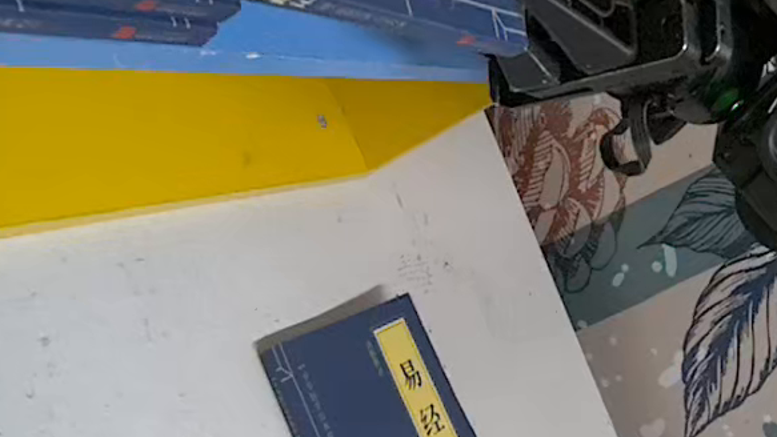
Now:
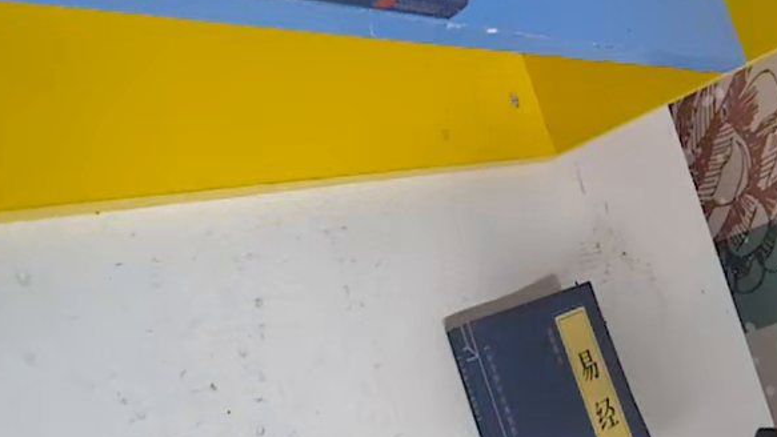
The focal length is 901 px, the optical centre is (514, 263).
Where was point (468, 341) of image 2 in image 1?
[281, 362]
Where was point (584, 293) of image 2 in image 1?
[403, 305]
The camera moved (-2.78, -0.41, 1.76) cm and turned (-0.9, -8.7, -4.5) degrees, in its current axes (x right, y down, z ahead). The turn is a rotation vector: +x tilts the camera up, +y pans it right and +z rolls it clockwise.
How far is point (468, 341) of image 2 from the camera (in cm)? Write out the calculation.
In image 1: (281, 362)
Lens distortion: small
With the camera's turn undone = (281, 362) rotated by (0.9, 8.7, 4.5) degrees = (416, 332)
Parallax in x = 416 - 468 = -52 px
Pixels from centre = 416 - 514 = -98 px
Depth = (focal length × move right - pixels from centre × move ahead) / parallax = (901 × (-2.78) - (-98) × 1.76) / (-52) = (-2504.78 - (-172.48)) / (-52) = -2332.3 / (-52) = 44.9 cm
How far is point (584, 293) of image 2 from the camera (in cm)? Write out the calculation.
In image 1: (403, 305)
Lens distortion: small
With the camera's turn undone = (403, 305) rotated by (0.9, 8.7, 4.5) degrees = (538, 287)
Parallax in x = 538 - 584 = -46 px
Pixels from centre = 538 - 514 = 24 px
Depth = (focal length × move right - pixels from centre × move ahead) / parallax = (901 × (-2.78) - 24 × 1.76) / (-46) = (-2504.78 - 42.24) / (-46) = -2547.02 / (-46) = 55.4 cm
